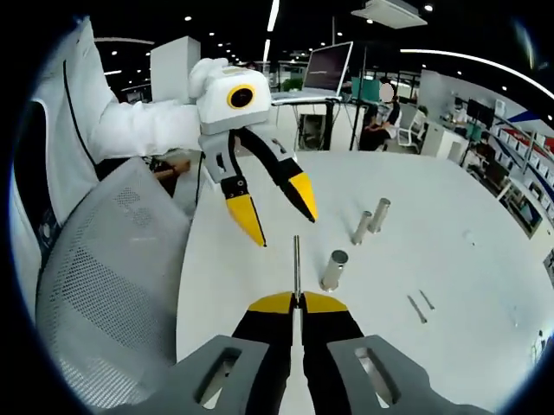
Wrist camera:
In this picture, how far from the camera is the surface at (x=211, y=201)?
14.3 inches.
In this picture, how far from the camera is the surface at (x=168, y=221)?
10.6 inches.
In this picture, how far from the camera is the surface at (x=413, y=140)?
101.2 inches.
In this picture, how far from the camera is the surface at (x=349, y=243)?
11.2 inches.
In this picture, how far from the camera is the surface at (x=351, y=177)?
17.7 inches.
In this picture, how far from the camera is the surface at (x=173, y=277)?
9.6 inches.
